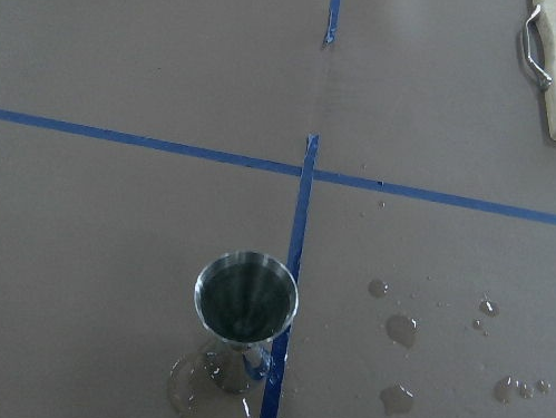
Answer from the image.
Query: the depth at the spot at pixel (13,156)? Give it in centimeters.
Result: Maybe 40.4cm.
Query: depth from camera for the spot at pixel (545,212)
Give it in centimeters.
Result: Estimated at 42.4cm.
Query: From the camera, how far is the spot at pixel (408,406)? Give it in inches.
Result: Around 13.1in.
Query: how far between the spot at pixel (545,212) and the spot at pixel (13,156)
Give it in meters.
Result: Roughly 0.427m.
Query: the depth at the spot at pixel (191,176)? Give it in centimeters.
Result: Roughly 40.9cm from the viewpoint.
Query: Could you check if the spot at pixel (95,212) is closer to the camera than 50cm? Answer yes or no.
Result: Yes.
